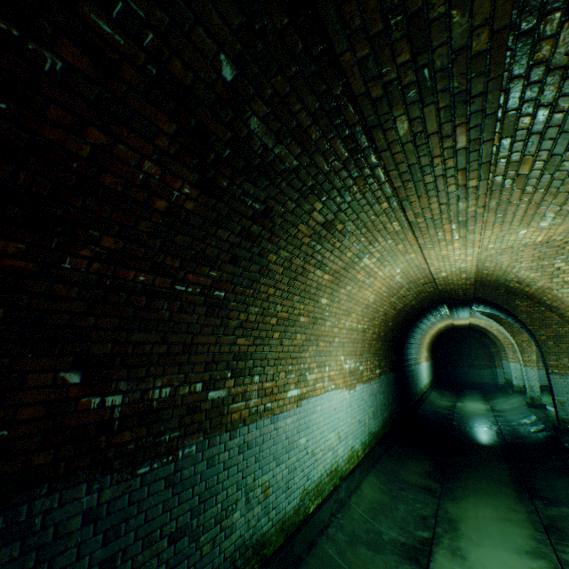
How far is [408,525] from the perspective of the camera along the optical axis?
495 centimetres

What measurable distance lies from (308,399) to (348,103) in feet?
13.6

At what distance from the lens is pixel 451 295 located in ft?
28.6

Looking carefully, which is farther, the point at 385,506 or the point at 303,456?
the point at 385,506

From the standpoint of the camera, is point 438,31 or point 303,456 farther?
point 303,456

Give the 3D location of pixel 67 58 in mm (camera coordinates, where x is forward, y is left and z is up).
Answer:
(1288, 984, 1024)

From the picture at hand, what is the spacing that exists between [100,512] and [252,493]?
71.9 inches

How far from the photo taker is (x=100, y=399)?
2023mm

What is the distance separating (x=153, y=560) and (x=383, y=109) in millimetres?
3806

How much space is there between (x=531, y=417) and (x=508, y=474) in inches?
240

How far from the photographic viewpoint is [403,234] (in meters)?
4.26

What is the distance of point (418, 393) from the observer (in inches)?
578

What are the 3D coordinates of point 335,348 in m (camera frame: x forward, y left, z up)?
(5.68, -1.02, -1.29)

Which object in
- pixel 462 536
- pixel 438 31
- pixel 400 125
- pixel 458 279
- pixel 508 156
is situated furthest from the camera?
pixel 458 279

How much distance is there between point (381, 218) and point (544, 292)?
15.7 ft

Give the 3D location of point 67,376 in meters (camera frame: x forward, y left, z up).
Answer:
(1.85, 1.41, -0.60)

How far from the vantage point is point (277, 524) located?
12.0ft

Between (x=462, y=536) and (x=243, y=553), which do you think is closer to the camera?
(x=243, y=553)

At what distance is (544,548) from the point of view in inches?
181

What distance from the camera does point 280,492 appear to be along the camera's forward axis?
3.77 meters

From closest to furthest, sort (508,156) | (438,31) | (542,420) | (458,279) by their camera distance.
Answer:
(438,31)
(508,156)
(458,279)
(542,420)

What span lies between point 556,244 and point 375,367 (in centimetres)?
502

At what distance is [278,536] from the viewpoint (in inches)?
143
